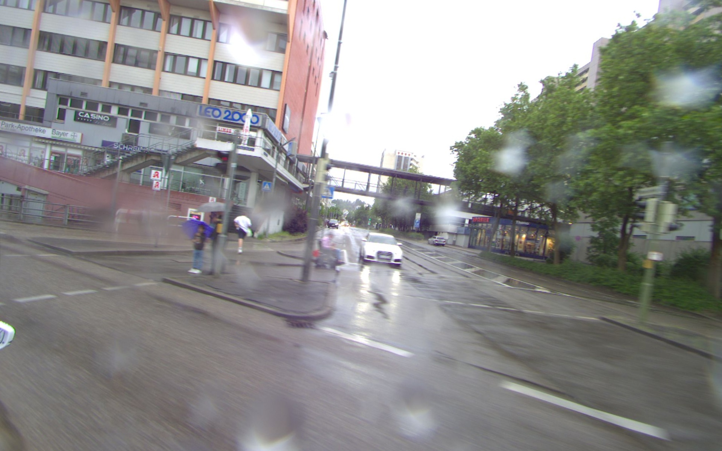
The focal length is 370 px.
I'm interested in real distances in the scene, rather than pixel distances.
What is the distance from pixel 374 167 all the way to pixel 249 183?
62.4 feet

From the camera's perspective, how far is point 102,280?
24.7 ft

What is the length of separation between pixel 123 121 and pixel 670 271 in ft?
143

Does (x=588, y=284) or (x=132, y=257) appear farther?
(x=588, y=284)

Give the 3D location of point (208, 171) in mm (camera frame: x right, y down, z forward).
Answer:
(-14985, -5942, 36058)

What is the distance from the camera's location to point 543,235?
2096 inches

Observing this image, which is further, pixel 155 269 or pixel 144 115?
pixel 144 115

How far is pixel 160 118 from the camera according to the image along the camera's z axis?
31.8m

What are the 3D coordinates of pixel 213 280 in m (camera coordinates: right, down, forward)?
(-3.40, 0.98, 8.44)

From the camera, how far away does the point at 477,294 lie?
11726mm

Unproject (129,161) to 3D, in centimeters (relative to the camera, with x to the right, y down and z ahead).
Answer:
(-1618, -497, 2575)

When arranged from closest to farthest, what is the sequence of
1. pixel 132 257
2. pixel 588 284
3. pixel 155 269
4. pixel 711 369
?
1. pixel 711 369
2. pixel 155 269
3. pixel 132 257
4. pixel 588 284

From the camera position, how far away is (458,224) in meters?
76.4

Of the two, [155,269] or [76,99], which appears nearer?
[155,269]

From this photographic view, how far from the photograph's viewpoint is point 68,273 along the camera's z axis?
7941 mm

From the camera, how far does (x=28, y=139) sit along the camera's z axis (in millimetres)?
31609

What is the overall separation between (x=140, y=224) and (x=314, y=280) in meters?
12.9

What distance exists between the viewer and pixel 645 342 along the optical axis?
7604 mm

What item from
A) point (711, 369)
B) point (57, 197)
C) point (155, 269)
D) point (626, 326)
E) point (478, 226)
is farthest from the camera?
point (478, 226)

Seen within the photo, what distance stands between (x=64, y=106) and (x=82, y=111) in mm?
1589

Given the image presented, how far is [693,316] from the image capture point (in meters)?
15.8

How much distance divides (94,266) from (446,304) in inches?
350

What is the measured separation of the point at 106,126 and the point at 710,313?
4158 centimetres
